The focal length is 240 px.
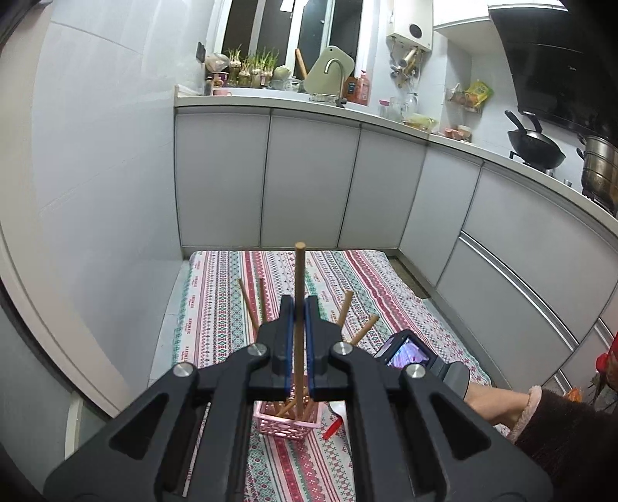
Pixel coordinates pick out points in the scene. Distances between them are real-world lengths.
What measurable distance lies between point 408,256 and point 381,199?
1.229 feet

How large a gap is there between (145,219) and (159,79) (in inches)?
17.51

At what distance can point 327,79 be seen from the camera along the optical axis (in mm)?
1104

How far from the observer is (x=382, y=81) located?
1336mm

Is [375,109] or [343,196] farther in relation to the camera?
[375,109]

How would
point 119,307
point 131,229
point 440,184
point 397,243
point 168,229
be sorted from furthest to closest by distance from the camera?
point 397,243 → point 440,184 → point 168,229 → point 131,229 → point 119,307

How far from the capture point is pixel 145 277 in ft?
2.009

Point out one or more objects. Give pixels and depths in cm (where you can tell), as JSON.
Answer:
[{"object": "upright wooden chopstick", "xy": [299, 270]}, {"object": "white wall", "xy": [96, 173]}, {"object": "pink perforated basket", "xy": [287, 424], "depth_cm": 21.3}]

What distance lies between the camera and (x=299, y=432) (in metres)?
0.229

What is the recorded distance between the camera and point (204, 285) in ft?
1.716

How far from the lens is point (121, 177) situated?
0.428 metres

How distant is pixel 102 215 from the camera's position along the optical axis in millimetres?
368

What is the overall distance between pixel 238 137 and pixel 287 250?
1.895 ft

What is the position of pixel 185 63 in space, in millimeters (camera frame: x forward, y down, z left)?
(665, -743, 467)

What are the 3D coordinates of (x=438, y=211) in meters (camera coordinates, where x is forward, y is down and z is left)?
(0.999, -0.167, -0.673)

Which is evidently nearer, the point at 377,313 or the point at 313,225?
the point at 377,313

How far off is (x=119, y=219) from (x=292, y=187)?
71.7 centimetres

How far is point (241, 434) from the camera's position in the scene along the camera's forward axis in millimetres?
47
